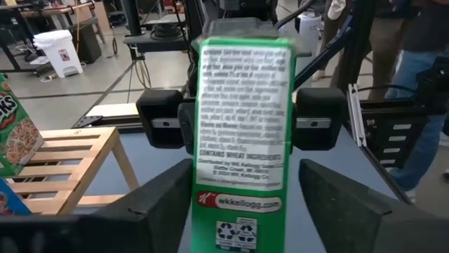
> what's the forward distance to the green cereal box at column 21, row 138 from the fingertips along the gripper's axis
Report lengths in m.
Roughly 0.166m.
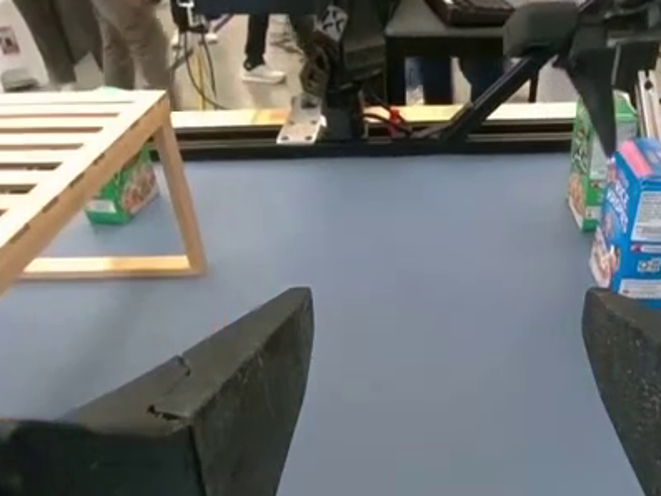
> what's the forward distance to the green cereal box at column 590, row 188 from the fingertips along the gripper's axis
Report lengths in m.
Roughly 0.395m.
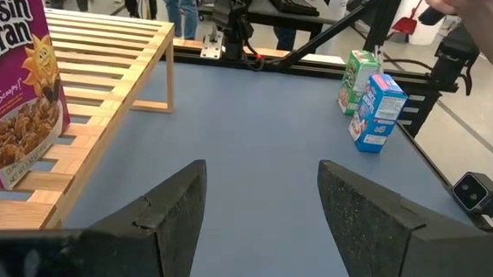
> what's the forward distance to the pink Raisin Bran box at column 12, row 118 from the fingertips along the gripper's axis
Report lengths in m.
Roughly 0.051m.
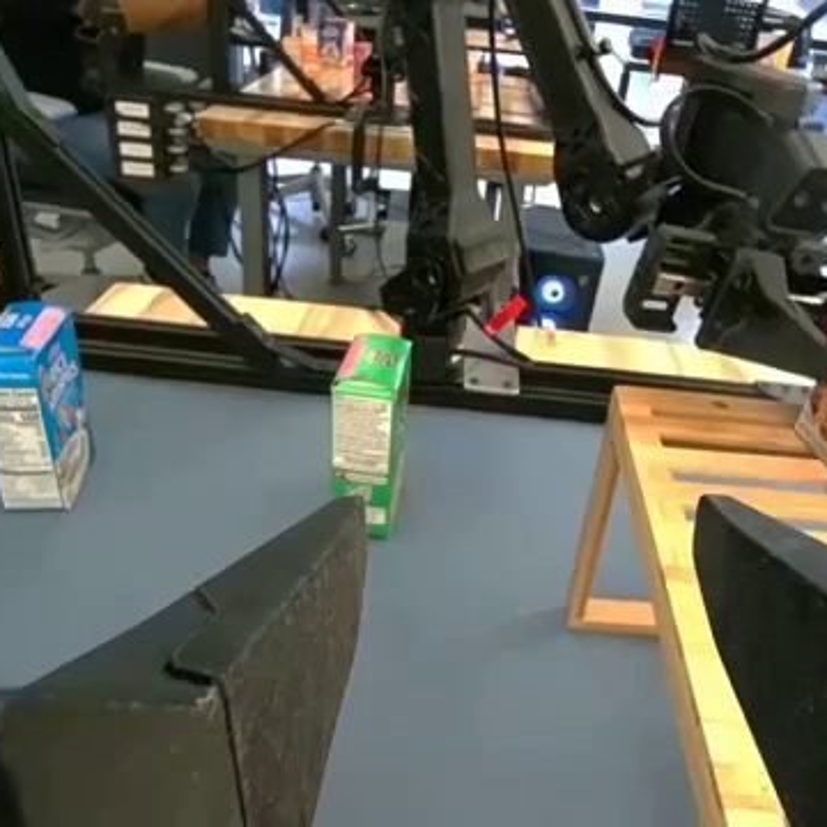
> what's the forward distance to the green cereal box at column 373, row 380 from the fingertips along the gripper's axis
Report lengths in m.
Roughly 0.338m.
